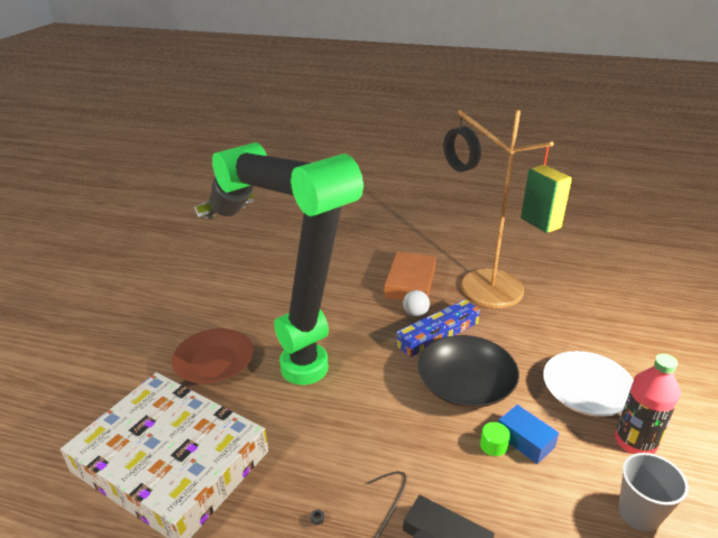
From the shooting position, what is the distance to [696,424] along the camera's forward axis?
1036 mm

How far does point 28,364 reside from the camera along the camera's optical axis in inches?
46.36

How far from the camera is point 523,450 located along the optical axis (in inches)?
38.70

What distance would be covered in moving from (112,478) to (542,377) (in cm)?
77.3

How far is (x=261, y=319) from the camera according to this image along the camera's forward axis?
128.7 cm

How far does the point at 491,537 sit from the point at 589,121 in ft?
6.065

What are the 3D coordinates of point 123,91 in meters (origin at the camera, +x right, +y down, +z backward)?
(-1.048, -0.793, -2.628)

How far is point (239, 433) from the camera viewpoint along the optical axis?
956 millimetres

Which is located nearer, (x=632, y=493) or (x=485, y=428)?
(x=632, y=493)

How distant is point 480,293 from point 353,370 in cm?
36.9

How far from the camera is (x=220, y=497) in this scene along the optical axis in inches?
35.71

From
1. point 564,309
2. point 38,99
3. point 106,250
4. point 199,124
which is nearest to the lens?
point 564,309

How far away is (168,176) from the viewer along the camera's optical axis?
1.894 metres

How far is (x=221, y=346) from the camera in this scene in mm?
1210

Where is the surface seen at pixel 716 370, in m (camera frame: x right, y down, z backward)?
(0.695, 0.197, -1.146)

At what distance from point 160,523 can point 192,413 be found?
0.189 m

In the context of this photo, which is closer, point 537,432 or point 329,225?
point 329,225
